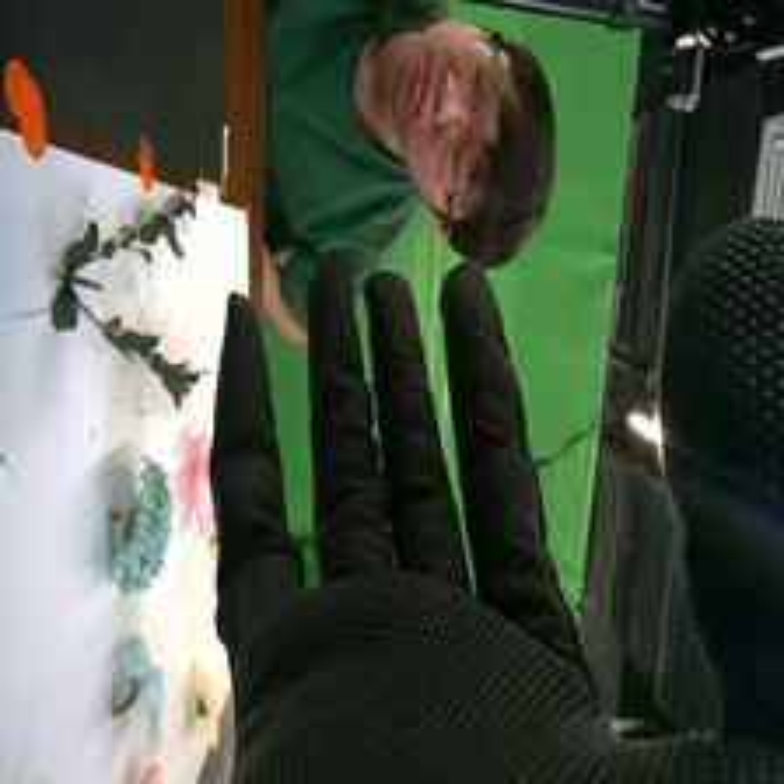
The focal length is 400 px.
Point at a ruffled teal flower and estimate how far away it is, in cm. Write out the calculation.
Location: (141, 540)
Endpoints: (113, 526), (169, 526)
Size in pixels = 169 − 113 = 56 px
Real size ≈ 3.1 cm
Depth = focal length × real size ÷ size in pixels = 400 × 3.1 ÷ 56 = 22.1 cm
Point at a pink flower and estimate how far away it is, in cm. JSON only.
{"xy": [190, 481], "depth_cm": 32.7}
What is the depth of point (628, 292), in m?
2.70
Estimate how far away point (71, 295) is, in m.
0.19
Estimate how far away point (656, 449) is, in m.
2.34
